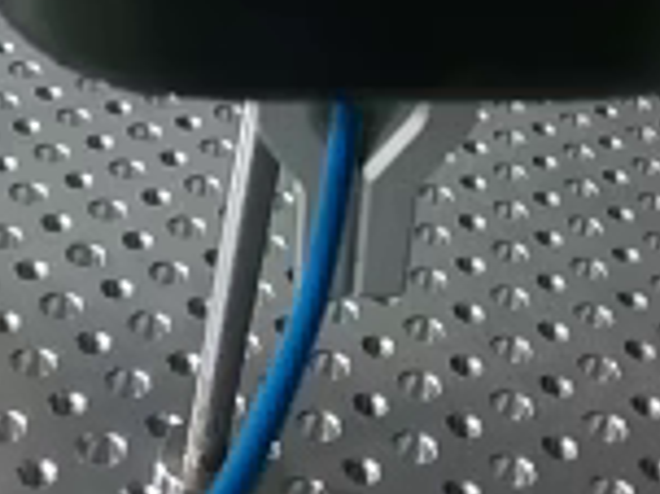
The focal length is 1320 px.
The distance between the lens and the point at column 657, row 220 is 36.3 cm.
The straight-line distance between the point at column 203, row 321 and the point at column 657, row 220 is 13.8 cm.
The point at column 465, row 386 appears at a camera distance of 29.0 cm.
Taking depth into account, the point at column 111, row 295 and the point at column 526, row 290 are 10.0 cm apart.
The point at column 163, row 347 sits 28.2 cm from the camera.
